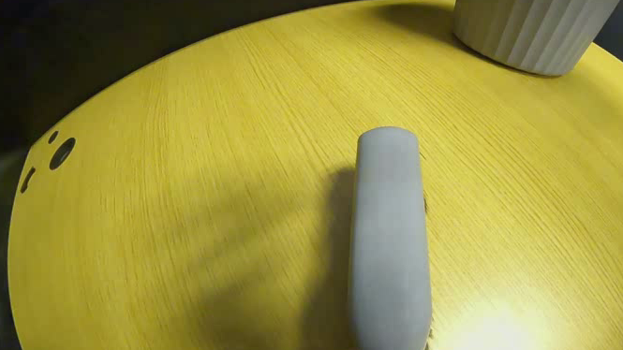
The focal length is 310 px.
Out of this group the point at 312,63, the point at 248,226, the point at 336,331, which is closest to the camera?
the point at 336,331

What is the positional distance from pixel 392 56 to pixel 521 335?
335 mm

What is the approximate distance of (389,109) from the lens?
0.257 meters

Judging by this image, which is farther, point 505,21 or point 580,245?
point 505,21

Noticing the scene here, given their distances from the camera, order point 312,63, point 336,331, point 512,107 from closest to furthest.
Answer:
point 336,331, point 512,107, point 312,63

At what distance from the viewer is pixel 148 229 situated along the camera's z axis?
211mm

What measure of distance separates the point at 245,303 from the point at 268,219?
0.065 m

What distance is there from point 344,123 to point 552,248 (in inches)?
7.87

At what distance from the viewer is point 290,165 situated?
0.228 meters

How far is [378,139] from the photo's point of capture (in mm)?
155

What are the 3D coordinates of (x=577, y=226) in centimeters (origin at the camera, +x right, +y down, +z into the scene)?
(20.3, 3.7, 16.1)

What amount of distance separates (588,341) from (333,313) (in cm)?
18.2

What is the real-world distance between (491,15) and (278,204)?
1.105 ft

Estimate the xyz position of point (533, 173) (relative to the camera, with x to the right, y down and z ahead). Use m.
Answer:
(0.180, -0.009, 0.198)

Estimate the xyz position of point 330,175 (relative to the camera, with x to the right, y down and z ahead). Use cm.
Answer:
(1.3, 0.0, 21.8)

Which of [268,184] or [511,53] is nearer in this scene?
[268,184]

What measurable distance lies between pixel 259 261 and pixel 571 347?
22.3 centimetres

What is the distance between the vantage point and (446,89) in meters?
0.274

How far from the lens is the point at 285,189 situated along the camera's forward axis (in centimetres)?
21.5

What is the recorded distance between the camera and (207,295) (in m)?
0.175

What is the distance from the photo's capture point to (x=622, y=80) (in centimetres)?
29.2

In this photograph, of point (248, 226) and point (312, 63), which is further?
point (312, 63)

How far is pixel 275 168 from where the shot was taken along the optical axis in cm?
22.8
